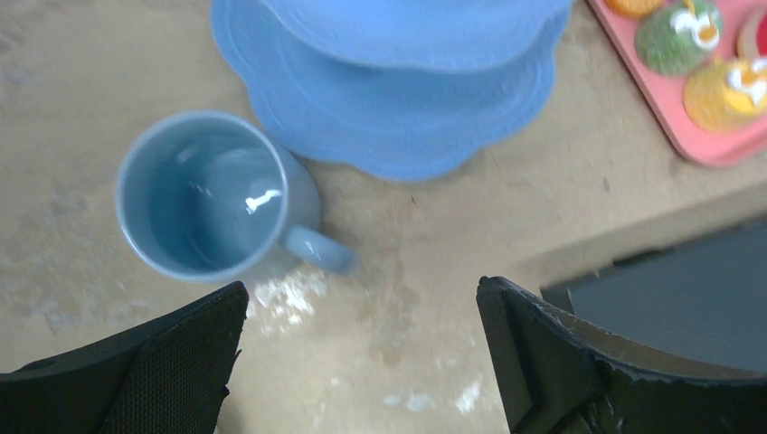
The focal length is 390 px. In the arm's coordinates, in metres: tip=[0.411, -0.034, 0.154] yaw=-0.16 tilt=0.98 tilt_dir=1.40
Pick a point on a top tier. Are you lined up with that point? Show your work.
Top tier: pixel (435, 35)
Going straight down, the gripper lands at: (373, 282)
Gap right in the image ≈ 0.030 m
Gap up in the image ≈ 0.119 m
Image right, in the arm's axes = (cos(yaw), sin(yaw)) = (cos(-0.16), sin(-0.16)) = (0.987, -0.159)
Image up, in the arm's axes = (-sin(yaw), cos(yaw)) = (0.159, 0.987)
Move = gap right × image right + gap up × image up = 0.030 × (0.987, -0.159) + 0.119 × (0.159, 0.987) = (0.049, 0.113) m
Goal = tip + move = (0.411, -0.034) + (0.049, 0.113) = (0.460, 0.079) m
Length of the move = √(0.049² + 0.113²) = 0.123 m
Lined up (within 0.02 m)? 0.123 ≥ 0.02, so no
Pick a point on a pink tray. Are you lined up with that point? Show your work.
Pink tray: pixel (714, 149)
Going straight down, the gripper lands at: (373, 282)
Gap right in the image ≈ 0.267 m
Gap up in the image ≈ 0.104 m
Image right, in the arm's axes = (cos(yaw), sin(yaw)) = (cos(-0.16), sin(-0.16)) = (0.987, -0.159)
Image up, in the arm's axes = (-sin(yaw), cos(yaw)) = (0.159, 0.987)
Move = gap right × image right + gap up × image up = 0.267 × (0.987, -0.159) + 0.104 × (0.159, 0.987) = (0.280, 0.060) m
Goal = tip + move = (0.411, -0.034) + (0.280, 0.060) = (0.691, 0.026) m
Length of the move = √(0.280² + 0.060²) = 0.286 m
Lined up (within 0.02 m)? 0.286 ≥ 0.02, so no
